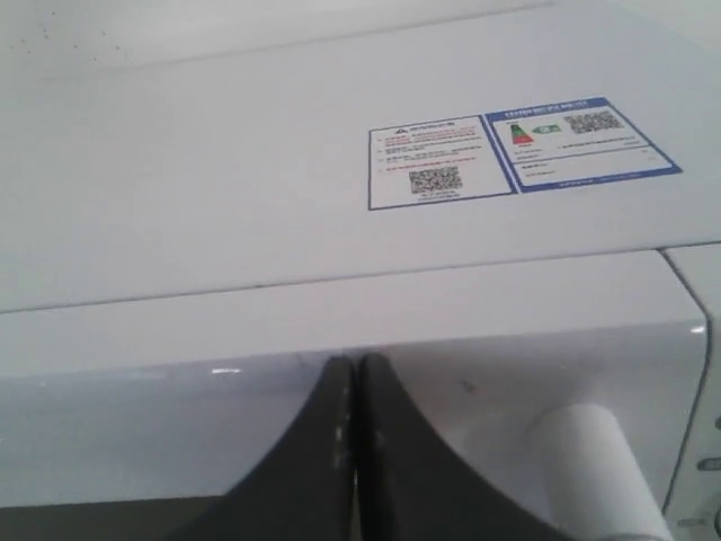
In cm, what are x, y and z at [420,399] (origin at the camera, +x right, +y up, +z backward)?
(1.4, -3.4, -12.6)

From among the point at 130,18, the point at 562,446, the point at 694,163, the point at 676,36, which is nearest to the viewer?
the point at 562,446

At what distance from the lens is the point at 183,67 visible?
14.44 inches

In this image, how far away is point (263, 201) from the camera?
18.5cm

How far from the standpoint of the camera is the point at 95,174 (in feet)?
0.75

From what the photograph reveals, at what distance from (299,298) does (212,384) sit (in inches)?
1.11

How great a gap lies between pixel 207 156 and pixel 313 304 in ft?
0.38

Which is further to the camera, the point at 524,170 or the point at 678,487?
the point at 524,170

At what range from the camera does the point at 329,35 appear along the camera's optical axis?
38.9 centimetres

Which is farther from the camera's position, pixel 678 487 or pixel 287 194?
pixel 287 194

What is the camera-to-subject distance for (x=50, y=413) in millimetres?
132

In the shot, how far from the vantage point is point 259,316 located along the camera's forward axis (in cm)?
13.3

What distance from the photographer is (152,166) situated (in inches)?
8.89

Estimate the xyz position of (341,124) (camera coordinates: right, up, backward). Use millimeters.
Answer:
(-7, 52, -235)

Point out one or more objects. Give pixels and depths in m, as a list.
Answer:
- white bar handle (586, 452): 0.115 m

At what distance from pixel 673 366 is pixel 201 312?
10.8 centimetres

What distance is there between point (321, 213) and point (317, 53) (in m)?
0.21

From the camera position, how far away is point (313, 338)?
0.12m
